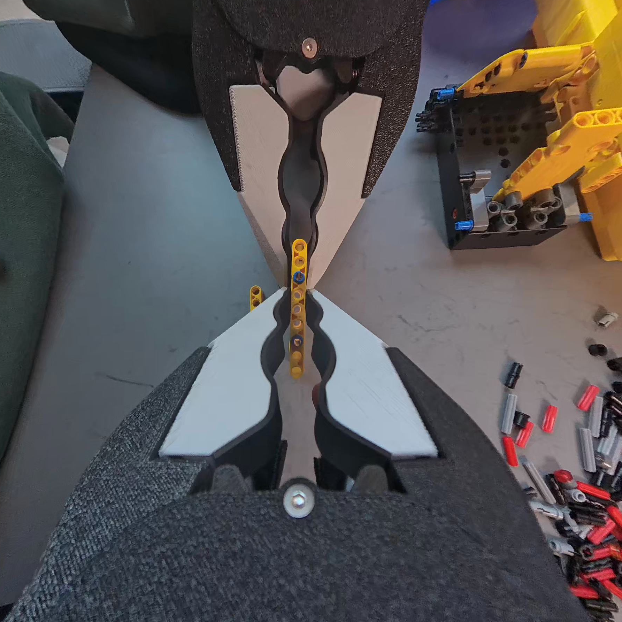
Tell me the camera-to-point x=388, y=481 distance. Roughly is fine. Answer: 0.06 m.
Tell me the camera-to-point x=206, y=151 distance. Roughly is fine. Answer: 0.21 m.
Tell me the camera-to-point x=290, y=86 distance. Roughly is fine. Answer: 0.14 m.
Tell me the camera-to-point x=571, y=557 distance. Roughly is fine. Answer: 0.16 m.
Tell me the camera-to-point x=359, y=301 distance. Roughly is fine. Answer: 0.19 m.
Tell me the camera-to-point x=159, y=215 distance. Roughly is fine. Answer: 0.21 m.
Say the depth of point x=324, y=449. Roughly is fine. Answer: 0.08 m.
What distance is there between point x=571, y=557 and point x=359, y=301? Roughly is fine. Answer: 0.19 m.
